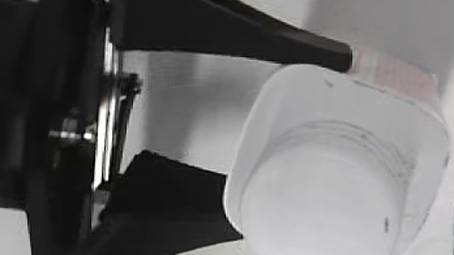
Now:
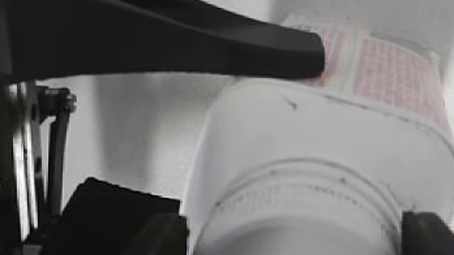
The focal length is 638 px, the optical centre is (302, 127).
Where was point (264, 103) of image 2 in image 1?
[304, 81]
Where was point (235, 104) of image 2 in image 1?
[285, 79]
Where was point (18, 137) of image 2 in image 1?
[105, 102]
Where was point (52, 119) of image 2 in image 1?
[124, 97]
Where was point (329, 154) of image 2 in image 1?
[350, 119]
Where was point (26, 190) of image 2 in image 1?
[104, 147]
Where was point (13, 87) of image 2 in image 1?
[109, 62]
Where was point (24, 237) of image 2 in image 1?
[96, 185]
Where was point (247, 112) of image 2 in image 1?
[291, 87]
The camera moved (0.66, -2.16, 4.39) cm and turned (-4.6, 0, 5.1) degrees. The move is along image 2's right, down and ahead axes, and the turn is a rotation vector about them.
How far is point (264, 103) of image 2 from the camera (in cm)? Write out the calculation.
Match in image 1: (304, 81)
Lens distortion: small
Without the rotation = (304, 81) rotated by (4.6, 0, -5.1) degrees = (298, 29)
Shift in y = 29 - 103 = -74 px
Pixels from centre = 29 - 127 = -98 px
Depth = (focal length · move down - pixels from centre · move ahead) / shift = (638 · (-2.16) - (-98) · 4.39) / (-74) = (-1378.08 - (-430.22)) / (-74) = -947.86 / (-74) = 12.8 cm
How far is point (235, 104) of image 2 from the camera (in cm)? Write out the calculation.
Match in image 1: (285, 79)
Lens distortion: small
Without the rotation = (285, 79) rotated by (4.6, 0, -5.1) degrees = (278, 29)
Shift in y = 29 - 104 = -75 px
Pixels from centre = 29 - 127 = -98 px
Depth = (focal length · move down - pixels from centre · move ahead) / shift = (638 · (-2.16) - (-98) · 4.39) / (-75) = (-1378.08 - (-430.22)) / (-75) = -947.86 / (-75) = 12.6 cm
